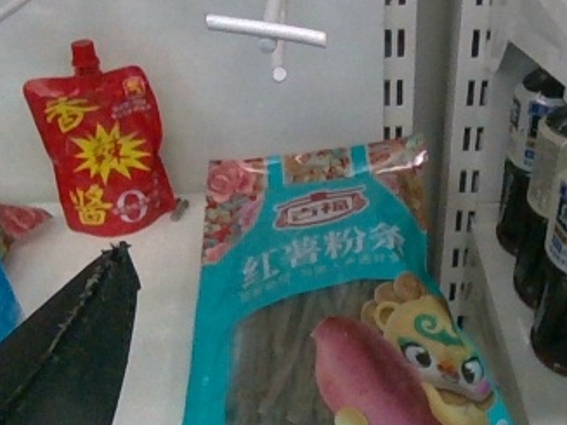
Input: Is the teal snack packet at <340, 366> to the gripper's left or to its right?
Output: left
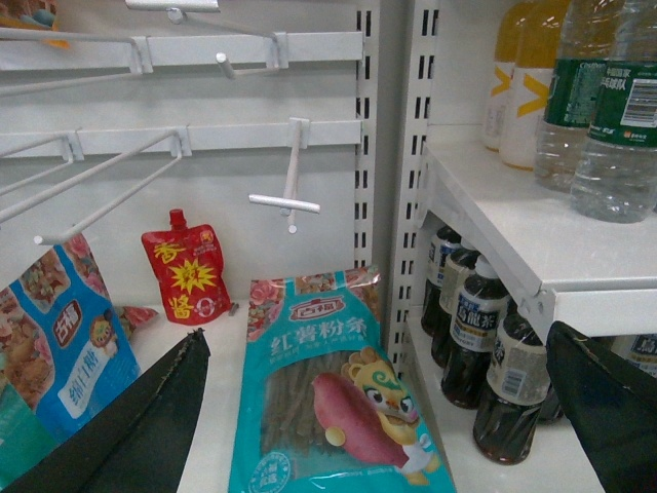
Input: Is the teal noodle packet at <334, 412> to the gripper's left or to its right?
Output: left
